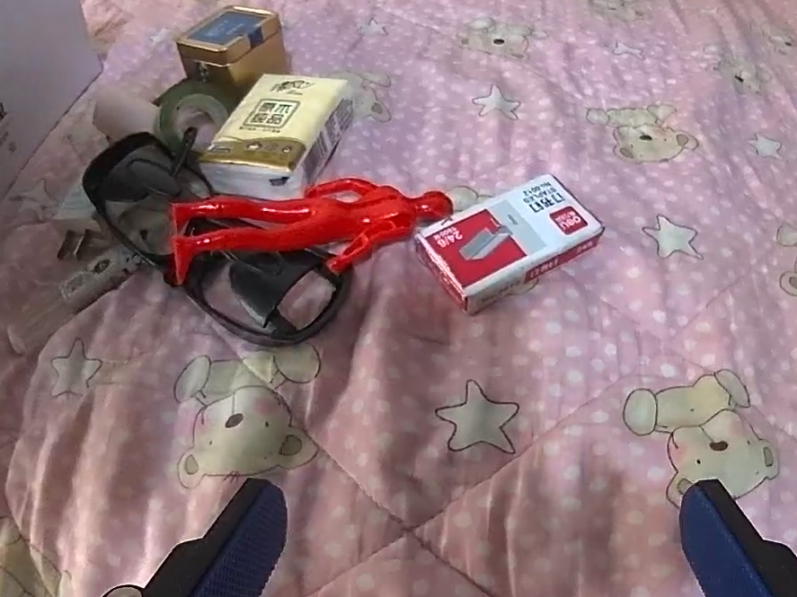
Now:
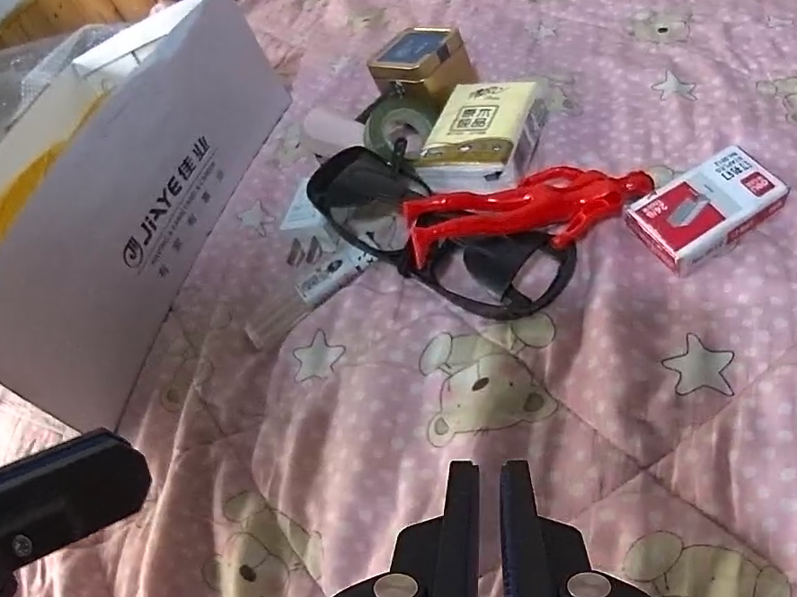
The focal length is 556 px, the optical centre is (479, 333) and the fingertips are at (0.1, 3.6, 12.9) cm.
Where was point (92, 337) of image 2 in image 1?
out of view
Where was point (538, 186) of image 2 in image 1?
[322, 198]
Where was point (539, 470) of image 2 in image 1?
[293, 525]
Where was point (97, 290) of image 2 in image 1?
out of view
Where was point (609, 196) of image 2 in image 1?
[399, 217]
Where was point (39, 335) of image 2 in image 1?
out of view
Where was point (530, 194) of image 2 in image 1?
[311, 207]
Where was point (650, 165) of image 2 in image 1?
[452, 186]
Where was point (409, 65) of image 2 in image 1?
[216, 46]
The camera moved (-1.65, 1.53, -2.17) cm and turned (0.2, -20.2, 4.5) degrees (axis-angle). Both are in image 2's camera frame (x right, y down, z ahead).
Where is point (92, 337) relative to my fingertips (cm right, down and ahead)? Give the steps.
Same point in image 1: out of view, so can't triangulate
Depth ≈ 25.6 cm
Right of the camera ≈ -21.7 cm
Down from the camera ≈ 0.2 cm
Offset = (right, down, depth) - fingertips = (-21.7, 0.2, 25.6) - (0.1, 3.6, 12.9) = (-21.8, -3.4, 12.7) cm
Between the fingers? no
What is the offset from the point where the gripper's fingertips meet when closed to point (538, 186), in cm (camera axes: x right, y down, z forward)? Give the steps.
Same point in image 1: (322, 198)
Lens distortion: too large to triangulate
Depth ≈ 24.7 cm
Right of the camera ≈ 2.7 cm
Down from the camera ≈ -6.7 cm
Offset = (right, down, depth) - fingertips = (2.7, -6.7, 24.7) - (0.1, 3.6, 12.9) = (2.6, -10.3, 11.8) cm
Between the fingers? no
